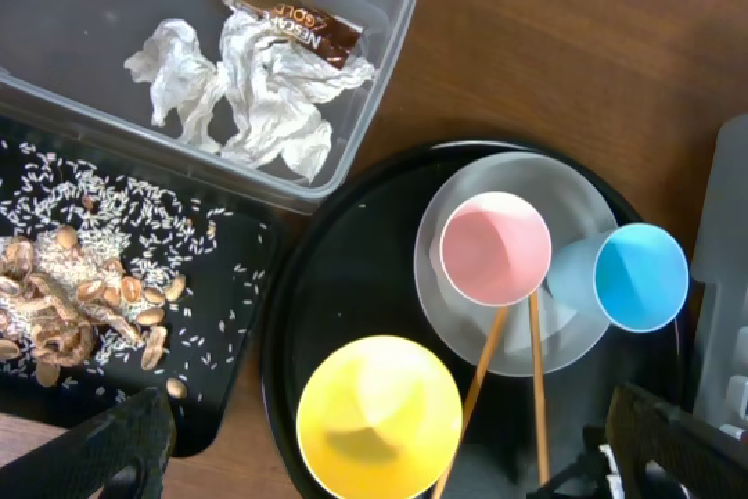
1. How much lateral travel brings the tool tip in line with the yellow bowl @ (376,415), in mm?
left: 15 millimetres
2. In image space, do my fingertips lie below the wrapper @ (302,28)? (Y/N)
Y
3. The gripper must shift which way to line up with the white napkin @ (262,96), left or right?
left
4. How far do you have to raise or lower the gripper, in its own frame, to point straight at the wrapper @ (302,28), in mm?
up: 74 millimetres
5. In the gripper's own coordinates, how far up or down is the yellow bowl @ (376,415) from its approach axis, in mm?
down: 206 millimetres
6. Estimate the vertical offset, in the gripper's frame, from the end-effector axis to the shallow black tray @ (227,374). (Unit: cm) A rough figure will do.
down: 17 centimetres
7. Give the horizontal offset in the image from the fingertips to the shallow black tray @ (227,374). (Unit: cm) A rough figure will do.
left: 13 centimetres
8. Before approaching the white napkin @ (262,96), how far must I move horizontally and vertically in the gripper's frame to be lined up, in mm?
left: 101 millimetres, then up: 27 millimetres
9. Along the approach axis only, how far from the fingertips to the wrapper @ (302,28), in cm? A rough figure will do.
32 centimetres
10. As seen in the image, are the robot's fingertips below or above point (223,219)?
below
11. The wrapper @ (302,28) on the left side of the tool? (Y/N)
Y
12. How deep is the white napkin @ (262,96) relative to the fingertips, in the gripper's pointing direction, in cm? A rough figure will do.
29 centimetres
